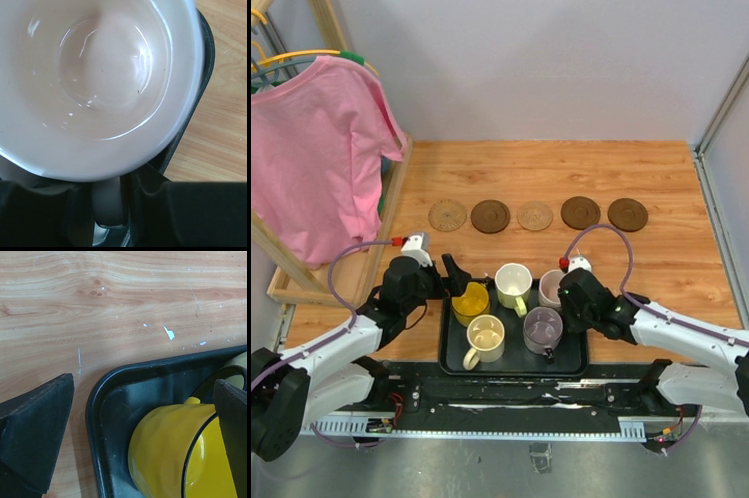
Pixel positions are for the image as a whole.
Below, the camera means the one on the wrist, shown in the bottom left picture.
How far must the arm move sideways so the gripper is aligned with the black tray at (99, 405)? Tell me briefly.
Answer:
Approximately 3.6 cm to the left.
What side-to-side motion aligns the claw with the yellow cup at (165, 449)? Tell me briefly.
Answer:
Looks like 1.5 cm to the right.
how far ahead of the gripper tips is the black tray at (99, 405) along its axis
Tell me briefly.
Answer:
About 1.0 cm.
